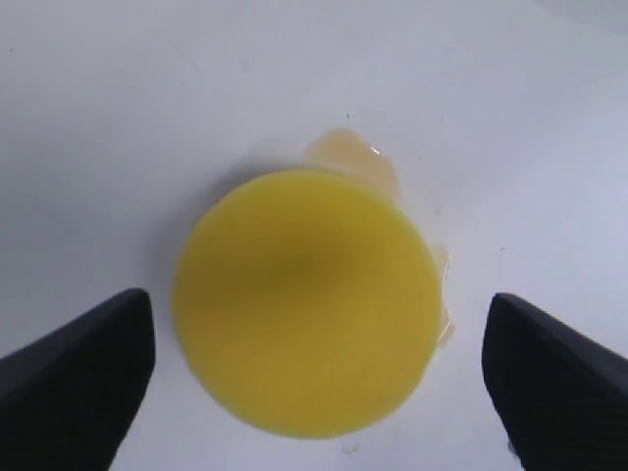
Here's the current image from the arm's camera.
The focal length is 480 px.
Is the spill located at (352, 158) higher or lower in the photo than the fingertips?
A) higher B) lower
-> A
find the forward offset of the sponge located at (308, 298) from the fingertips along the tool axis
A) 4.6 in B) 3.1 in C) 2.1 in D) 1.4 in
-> C
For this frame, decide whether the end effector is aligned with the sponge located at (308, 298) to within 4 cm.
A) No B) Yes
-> B
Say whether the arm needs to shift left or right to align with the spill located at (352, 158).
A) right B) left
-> A
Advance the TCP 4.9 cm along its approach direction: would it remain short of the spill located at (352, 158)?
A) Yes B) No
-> A
